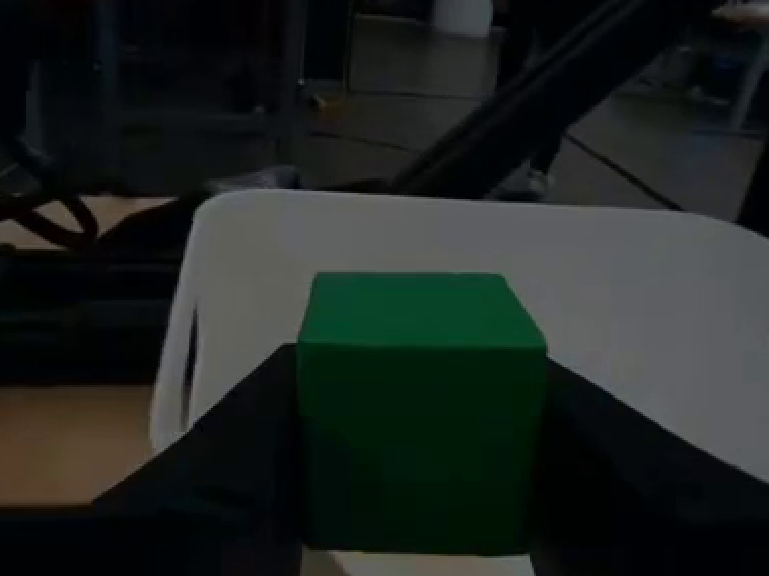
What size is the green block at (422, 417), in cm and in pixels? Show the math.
Real span: about 3.9 cm
Endpoints: (422, 274), (422, 550)
Span in the image = 550 - 274 = 276 px
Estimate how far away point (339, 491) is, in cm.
8.5
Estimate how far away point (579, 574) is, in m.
0.076
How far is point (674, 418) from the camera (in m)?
0.210
